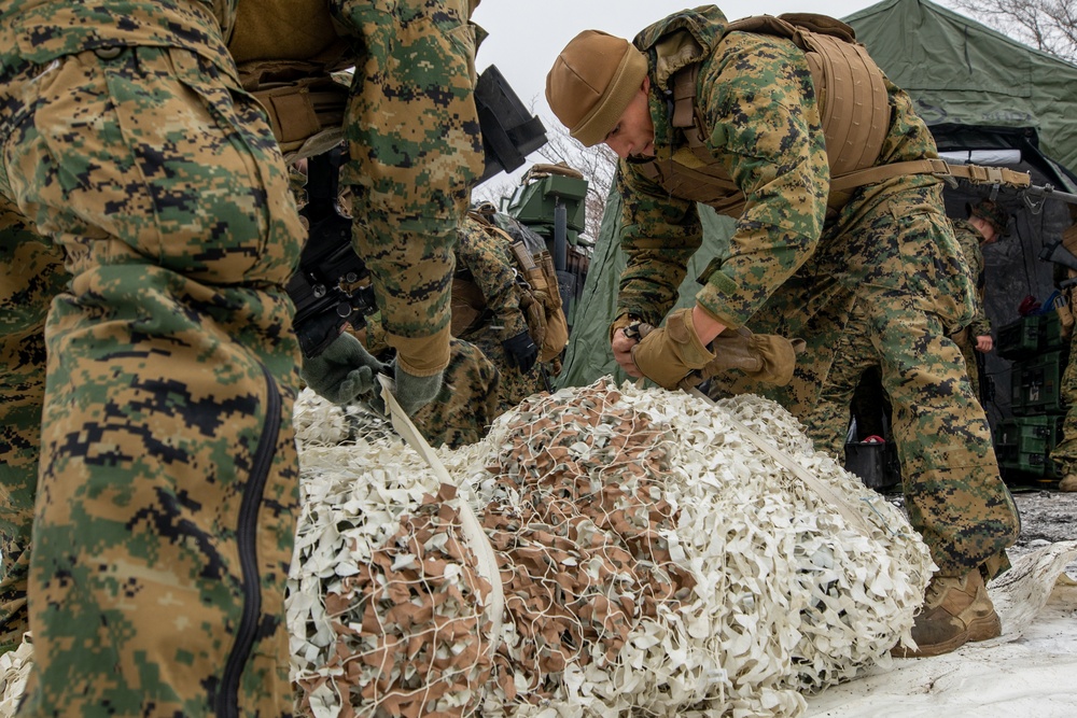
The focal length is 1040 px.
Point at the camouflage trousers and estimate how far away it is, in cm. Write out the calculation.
Pixel: (907, 371)
Opposite edges: (839, 223), (991, 572)
Span in pixels = sqrt((991 - 839)^2 + (572 - 223)^2) = 381 px
Real span: about 75.5 cm
Depth = focal length * real span / span in pixels = 1040 * 75.5 / 381 = 206.1 cm
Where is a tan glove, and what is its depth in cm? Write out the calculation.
Pixel: (754, 356)
Opposite edges: (714, 354), (796, 357)
Span in pixels = sqrt((796 - 714)^2 + (357 - 354)^2) = 82 px
Real span: about 16.6 cm
Depth = focal length * real span / span in pixels = 1040 * 16.6 / 82 = 210.5 cm
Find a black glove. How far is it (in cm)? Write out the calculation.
Pixel: (341, 370)
Opposite edges: (303, 378), (383, 364)
Span in pixels = sqrt((383 - 303)^2 + (378 - 364)^2) = 81 px
Real span: about 13.9 cm
Depth = focal length * real span / span in pixels = 1040 * 13.9 / 81 = 178.5 cm
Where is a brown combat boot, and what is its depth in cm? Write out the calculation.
Pixel: (952, 617)
Opposite edges: (897, 657), (987, 590)
Span in pixels = sqrt((987 - 897)^2 + (657 - 590)^2) = 112 px
Real span: about 20.3 cm
Depth = focal length * real span / span in pixels = 1040 * 20.3 / 112 = 188.5 cm
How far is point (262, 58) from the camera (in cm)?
139.4
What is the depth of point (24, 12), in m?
1.088
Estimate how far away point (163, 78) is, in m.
1.088
